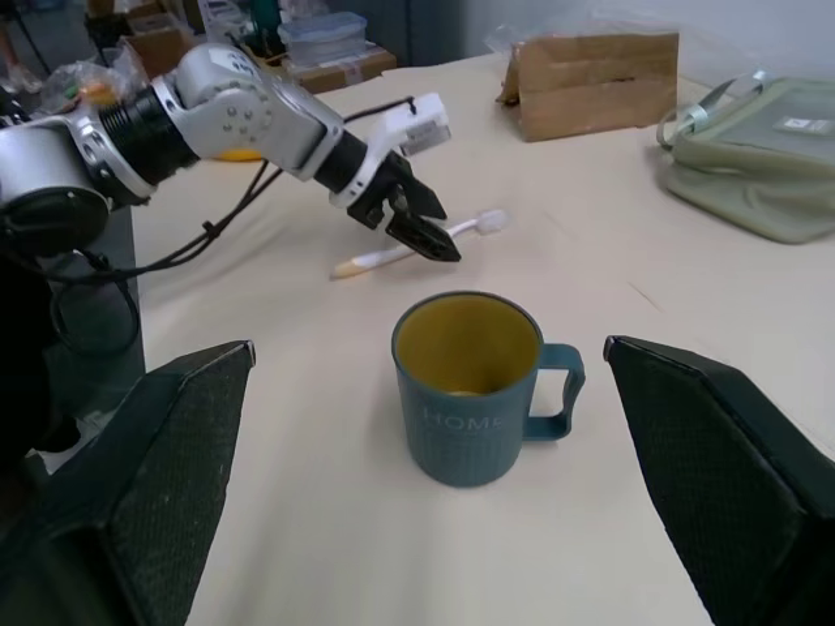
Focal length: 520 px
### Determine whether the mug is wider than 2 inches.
Yes.

